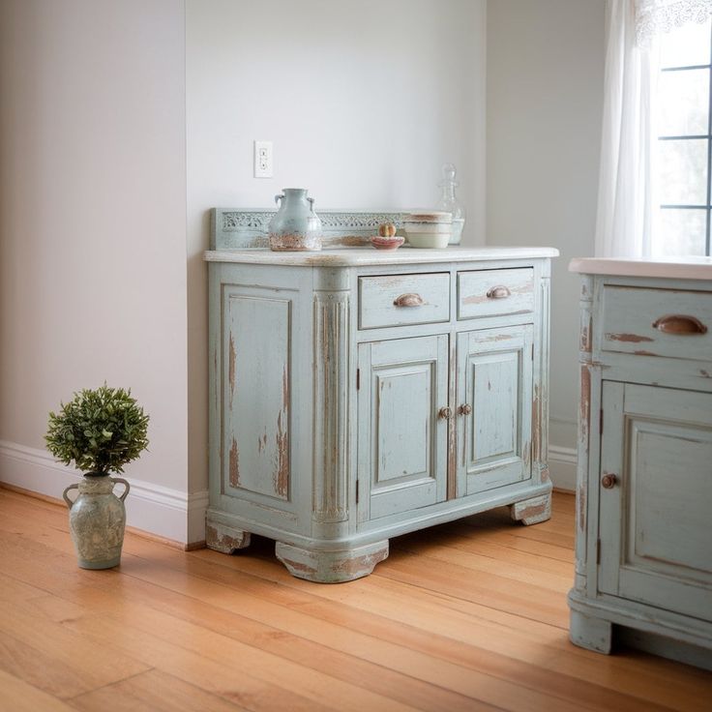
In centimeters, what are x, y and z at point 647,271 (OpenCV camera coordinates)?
(62, -18, 227)

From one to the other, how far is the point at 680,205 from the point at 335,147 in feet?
3.99

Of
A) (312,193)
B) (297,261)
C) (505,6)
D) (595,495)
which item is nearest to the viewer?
(595,495)

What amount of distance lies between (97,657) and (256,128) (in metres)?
1.67

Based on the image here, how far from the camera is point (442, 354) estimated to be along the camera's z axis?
3.18m

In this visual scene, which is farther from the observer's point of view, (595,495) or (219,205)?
(219,205)

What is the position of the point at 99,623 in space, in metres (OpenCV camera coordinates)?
(-0.62, 0.65, 2.58)

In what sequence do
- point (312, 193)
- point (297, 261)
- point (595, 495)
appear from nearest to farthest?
point (595, 495)
point (297, 261)
point (312, 193)

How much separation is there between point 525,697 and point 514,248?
64.0 inches

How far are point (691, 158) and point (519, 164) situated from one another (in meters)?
0.67

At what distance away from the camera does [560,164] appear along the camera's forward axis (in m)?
3.97

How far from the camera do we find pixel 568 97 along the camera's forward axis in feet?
12.9

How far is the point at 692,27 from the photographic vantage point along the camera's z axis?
3.61 metres

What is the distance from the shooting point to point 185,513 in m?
3.22

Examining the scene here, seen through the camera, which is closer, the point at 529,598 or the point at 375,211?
the point at 529,598

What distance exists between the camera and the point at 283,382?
118 inches

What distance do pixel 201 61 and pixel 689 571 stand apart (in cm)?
195

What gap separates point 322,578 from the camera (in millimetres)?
2916

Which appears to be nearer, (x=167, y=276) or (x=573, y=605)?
(x=573, y=605)

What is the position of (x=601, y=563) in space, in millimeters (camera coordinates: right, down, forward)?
(552, 467, 2404)

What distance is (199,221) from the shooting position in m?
3.16

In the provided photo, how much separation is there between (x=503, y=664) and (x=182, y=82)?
6.05 feet

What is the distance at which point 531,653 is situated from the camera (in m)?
2.41
